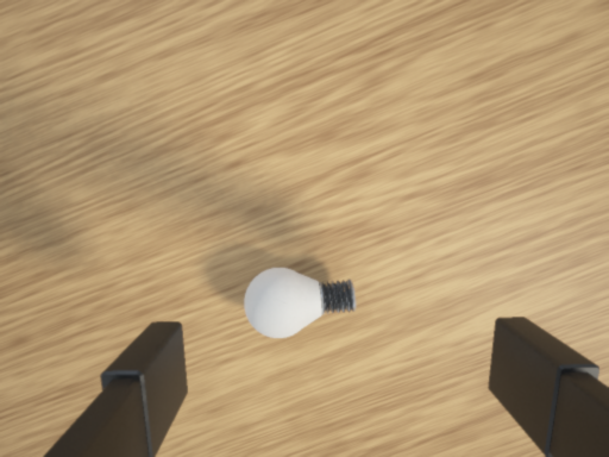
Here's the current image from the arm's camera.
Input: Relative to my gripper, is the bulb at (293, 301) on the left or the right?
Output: Left.
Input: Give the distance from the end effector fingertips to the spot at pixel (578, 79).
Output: Roughly 15.0 centimeters.
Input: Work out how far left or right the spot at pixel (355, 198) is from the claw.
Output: Right 1.3 centimeters.
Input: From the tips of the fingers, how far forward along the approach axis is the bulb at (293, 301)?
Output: Roughly 2.9 centimeters.
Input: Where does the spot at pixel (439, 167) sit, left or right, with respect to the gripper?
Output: Right.
